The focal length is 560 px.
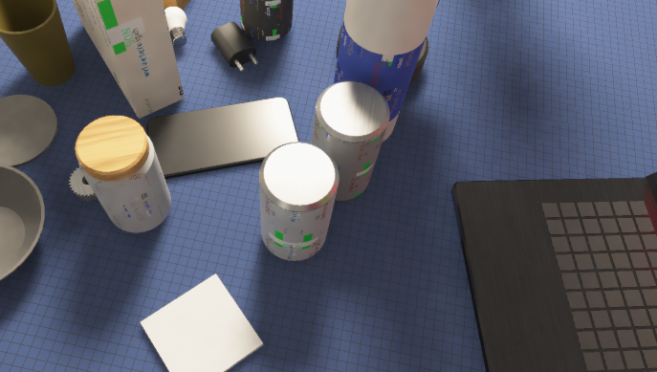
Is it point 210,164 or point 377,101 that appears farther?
point 210,164

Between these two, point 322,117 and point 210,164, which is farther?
point 210,164

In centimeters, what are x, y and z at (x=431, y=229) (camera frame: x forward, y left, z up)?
(57.7, -10.6, -4.5)

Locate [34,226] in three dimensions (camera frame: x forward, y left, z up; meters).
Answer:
(0.521, 0.283, -0.039)

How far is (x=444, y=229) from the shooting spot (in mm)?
579

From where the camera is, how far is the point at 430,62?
26.88 inches

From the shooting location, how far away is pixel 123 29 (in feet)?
1.628

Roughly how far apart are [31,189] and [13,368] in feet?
0.540

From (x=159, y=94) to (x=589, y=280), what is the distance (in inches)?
18.85

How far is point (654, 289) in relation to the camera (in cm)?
55.6

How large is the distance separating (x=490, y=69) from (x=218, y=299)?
424 millimetres

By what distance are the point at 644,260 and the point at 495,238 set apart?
0.485 feet

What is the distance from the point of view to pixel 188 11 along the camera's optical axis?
687 millimetres

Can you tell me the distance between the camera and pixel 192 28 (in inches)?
26.57

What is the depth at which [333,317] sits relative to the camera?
0.524 meters

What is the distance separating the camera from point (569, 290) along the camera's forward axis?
54.8 centimetres

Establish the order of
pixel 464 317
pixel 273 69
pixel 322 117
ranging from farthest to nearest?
pixel 273 69 > pixel 464 317 > pixel 322 117
